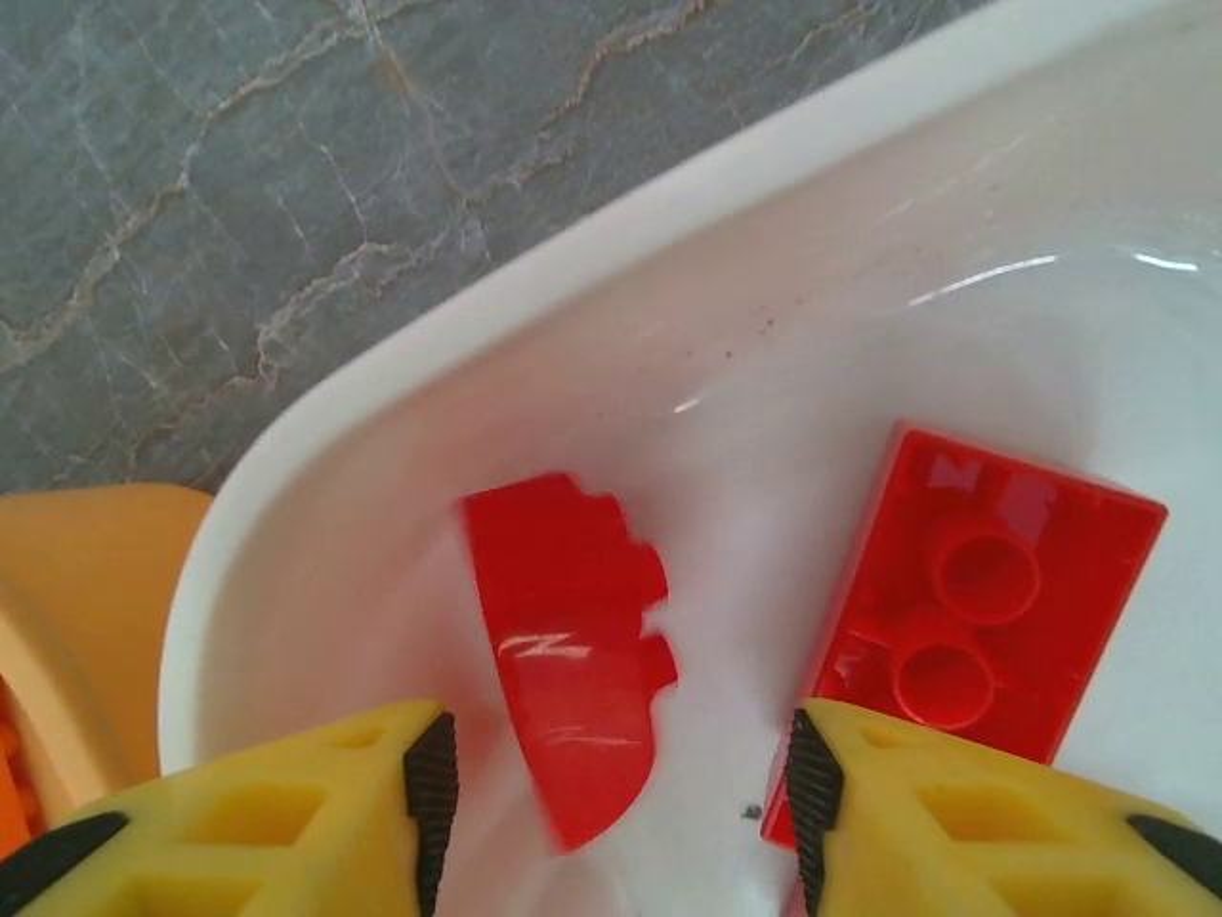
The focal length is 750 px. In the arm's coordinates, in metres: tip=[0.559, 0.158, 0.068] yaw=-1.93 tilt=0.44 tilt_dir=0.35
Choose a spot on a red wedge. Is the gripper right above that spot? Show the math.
Red wedge: pixel (575, 660)
Spot straight below the gripper: (646, 693)
Error right in the image ≈ -0.009 m
Error up in the image ≈ 0.005 m
Image right, in the arm's axes = (cos(yaw), sin(yaw)) = (cos(-1.93), sin(-1.93)) = (-0.352, -0.936)
Image up, in the arm's axes = (-sin(yaw), cos(yaw)) = (0.936, -0.352)
Move = error right × image right + error up × image up = -0.009 × (-0.352, -0.936) + 0.005 × (0.936, -0.352) = (0.008, 0.007) m
Goal = tip + move = (0.559, 0.158) + (0.008, 0.007) = (0.567, 0.165) m
Length of the move = √(0.008² + 0.007²) = 0.011 m
Lined up (within 0.02 m)? 0.011 < 0.02, so yes
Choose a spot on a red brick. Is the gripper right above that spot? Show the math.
Red brick: pixel (976, 612)
Spot straight below the gripper: (646, 693)
Error right in the image ≈ 0.043 m
Error up in the image ≈ 0.013 m
Image right, in the arm's axes = (cos(yaw), sin(yaw)) = (cos(-1.93), sin(-1.93)) = (-0.352, -0.936)
Image up, in the arm's axes = (-sin(yaw), cos(yaw)) = (0.936, -0.352)
Move = error right × image right + error up × image up = 0.043 × (-0.352, -0.936) + 0.013 × (0.936, -0.352) = (-0.003, -0.045) m
Goal = tip + move = (0.559, 0.158) + (-0.003, -0.045) = (0.556, 0.113) m
Length of the move = √((-0.003)² + (-0.045)²) = 0.045 m
Lined up (within 0.02 m)? 0.045 ≥ 0.02, so no
